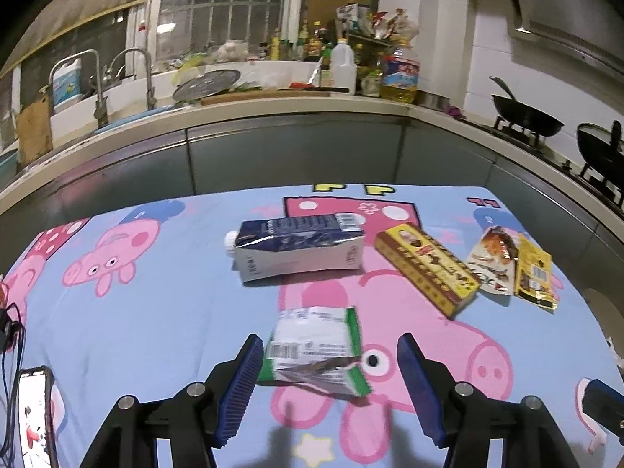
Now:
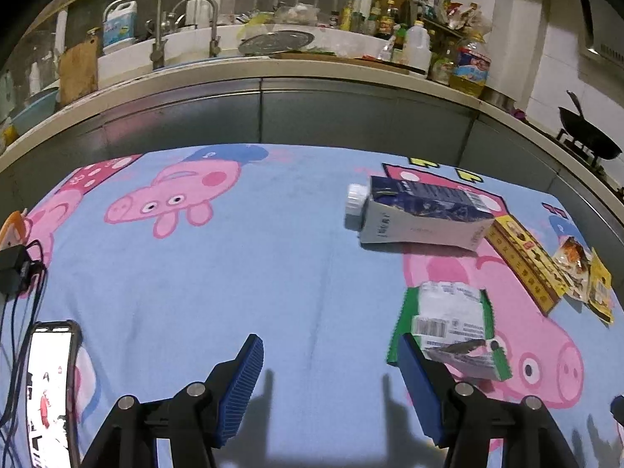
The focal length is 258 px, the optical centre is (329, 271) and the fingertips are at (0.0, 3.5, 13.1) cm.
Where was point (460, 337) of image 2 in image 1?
[317, 357]
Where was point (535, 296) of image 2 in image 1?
[434, 301]
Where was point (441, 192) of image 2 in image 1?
[305, 223]
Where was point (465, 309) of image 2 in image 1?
[322, 330]
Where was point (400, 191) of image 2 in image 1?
[261, 232]
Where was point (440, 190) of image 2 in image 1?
[306, 220]
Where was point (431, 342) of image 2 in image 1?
[283, 364]
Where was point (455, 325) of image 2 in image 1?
[308, 346]
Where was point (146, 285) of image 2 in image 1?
[92, 334]
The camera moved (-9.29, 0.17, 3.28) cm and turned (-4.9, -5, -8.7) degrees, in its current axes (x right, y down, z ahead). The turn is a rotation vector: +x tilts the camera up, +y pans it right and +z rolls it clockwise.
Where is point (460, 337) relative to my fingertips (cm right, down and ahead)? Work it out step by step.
In image 1: (317, 357)
Lens distortion: too large to triangulate
Estimated depth ≈ 15.7 cm
Right of the camera ≈ 9.0 cm
Down from the camera ≈ 4.5 cm
Offset = (right, down, depth) - fingertips = (9.0, 4.5, 15.7) - (0.0, 3.5, 13.1) = (9.0, 1.0, 2.6) cm
Is that point where the fingertips would close? no
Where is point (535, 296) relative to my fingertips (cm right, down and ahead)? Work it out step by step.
In image 1: (434, 301)
Lens distortion: too large to triangulate
Estimated depth ≈ 20.8 cm
Right of the camera ≈ 21.8 cm
Down from the camera ≈ 2.5 cm
Offset = (right, down, depth) - fingertips = (21.8, 2.5, 20.8) - (0.0, 3.5, 13.1) = (21.8, -1.0, 7.7) cm
Is that point where the fingertips would close? no
